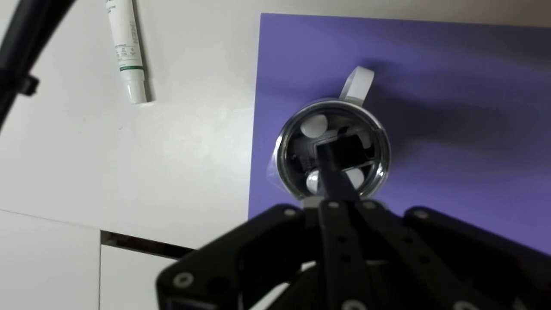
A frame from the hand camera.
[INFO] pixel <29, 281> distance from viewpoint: 42.4 centimetres
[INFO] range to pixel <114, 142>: 36.6 centimetres
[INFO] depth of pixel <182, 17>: 32.6 centimetres
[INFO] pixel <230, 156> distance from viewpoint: 35.2 centimetres
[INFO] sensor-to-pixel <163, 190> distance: 37.1 centimetres
